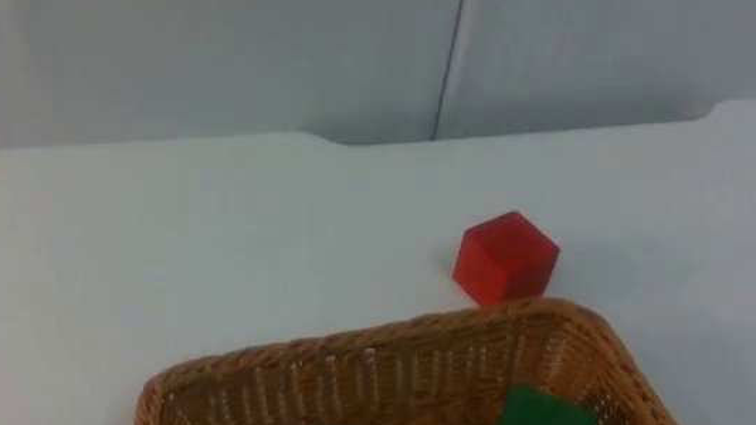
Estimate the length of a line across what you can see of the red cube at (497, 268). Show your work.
Actual size ≈ 6.7 cm
Edge pixels: (473, 297), (535, 227)
Apparent size = √((535 - 473)² + (297 - 227)²) = 94 px
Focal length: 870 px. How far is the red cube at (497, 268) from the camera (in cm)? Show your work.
Depth = focal length × actual size / apparent size = 870 × 6.7 / 94 = 62.0 cm
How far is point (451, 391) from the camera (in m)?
0.56
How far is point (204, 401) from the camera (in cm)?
50.8
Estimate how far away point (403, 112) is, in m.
0.79
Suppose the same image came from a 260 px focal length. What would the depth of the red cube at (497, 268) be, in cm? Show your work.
Depth = focal length × actual size / apparent size = 260 × 6.7 / 94 = 18.5 cm
